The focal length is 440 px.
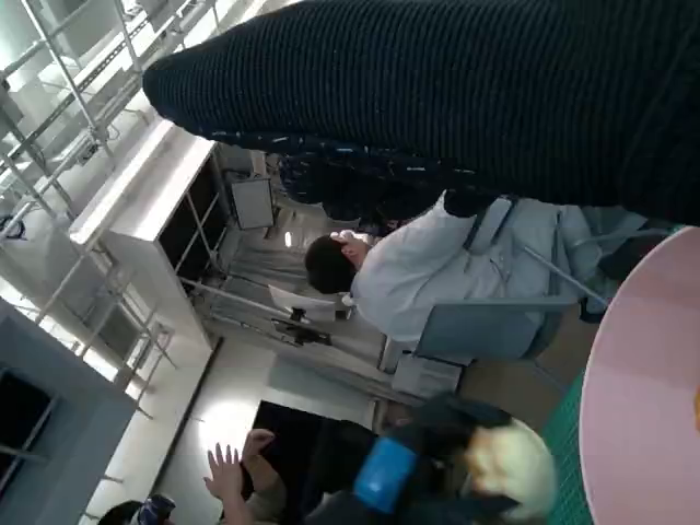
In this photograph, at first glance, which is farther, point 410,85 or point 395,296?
point 395,296

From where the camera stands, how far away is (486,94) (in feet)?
0.25

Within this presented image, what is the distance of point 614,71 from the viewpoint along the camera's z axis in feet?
0.23

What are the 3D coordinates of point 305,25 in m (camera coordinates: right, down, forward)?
(-0.008, -0.046, 0.085)

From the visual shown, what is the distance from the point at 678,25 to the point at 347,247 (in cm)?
131.7

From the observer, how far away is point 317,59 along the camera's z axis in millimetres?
83

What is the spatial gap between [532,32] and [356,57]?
0.099 ft

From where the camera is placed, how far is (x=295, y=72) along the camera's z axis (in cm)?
8.4

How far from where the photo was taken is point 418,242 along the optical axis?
3.688ft

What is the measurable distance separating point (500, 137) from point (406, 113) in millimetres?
17

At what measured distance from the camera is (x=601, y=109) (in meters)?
0.07

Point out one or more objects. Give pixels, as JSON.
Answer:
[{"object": "light shirt", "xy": [422, 273]}]

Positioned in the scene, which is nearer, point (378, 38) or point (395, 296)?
point (378, 38)

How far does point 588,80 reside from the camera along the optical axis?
71 millimetres

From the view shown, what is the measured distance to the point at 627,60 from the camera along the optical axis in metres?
0.07

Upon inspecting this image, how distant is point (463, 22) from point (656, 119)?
3.5 centimetres

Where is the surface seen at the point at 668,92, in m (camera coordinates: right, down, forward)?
(0.049, -0.026, 0.067)
